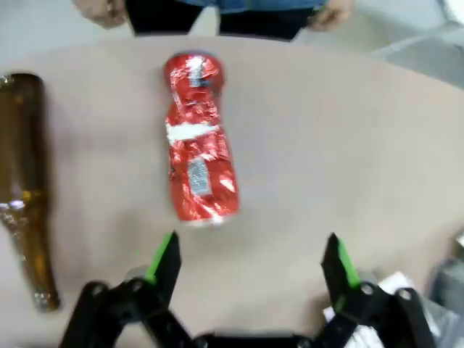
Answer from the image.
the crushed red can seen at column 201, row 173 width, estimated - 4.5 cm
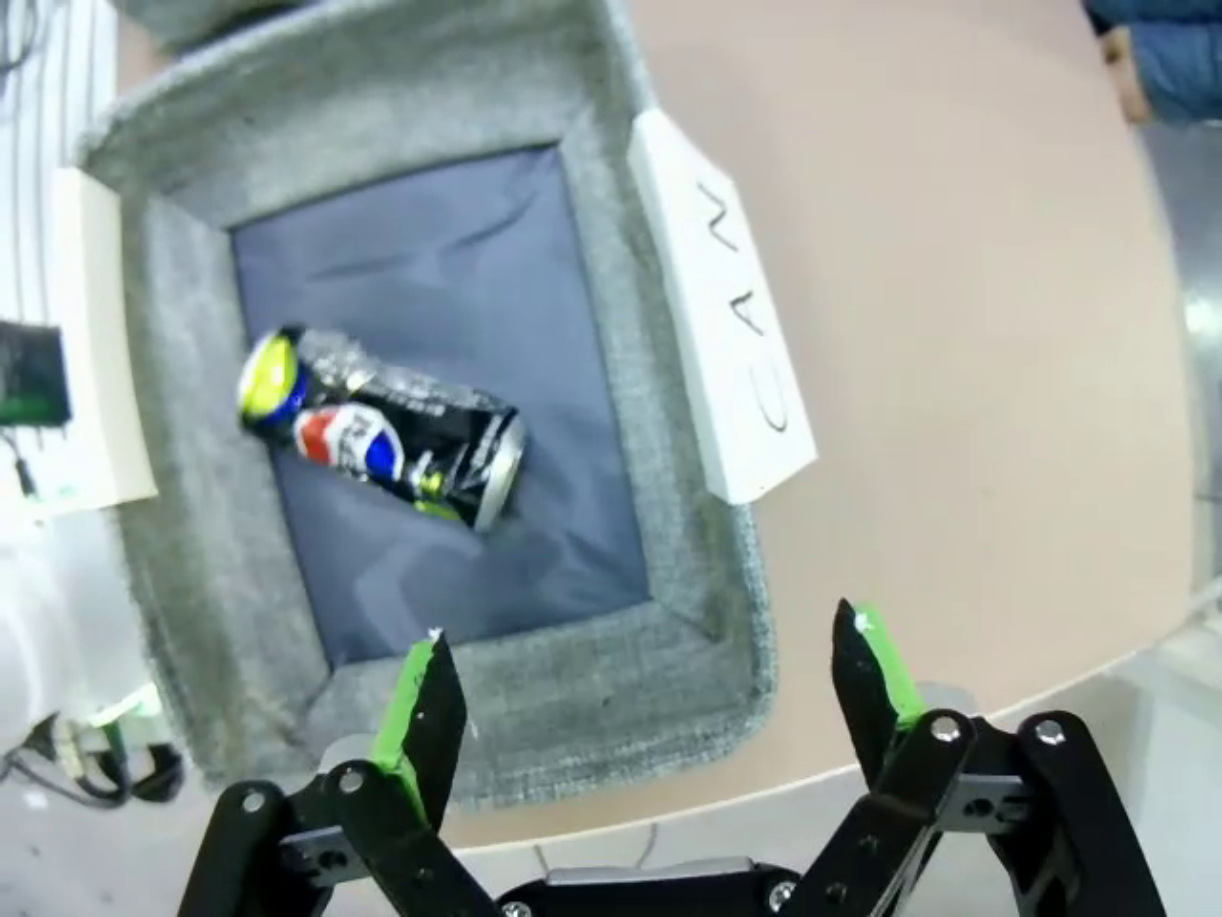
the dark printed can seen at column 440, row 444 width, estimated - 4.8 cm
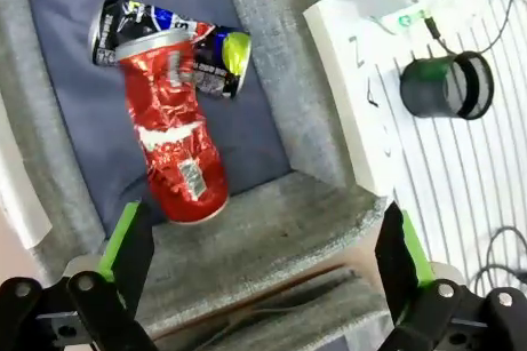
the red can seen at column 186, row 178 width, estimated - 4.5 cm
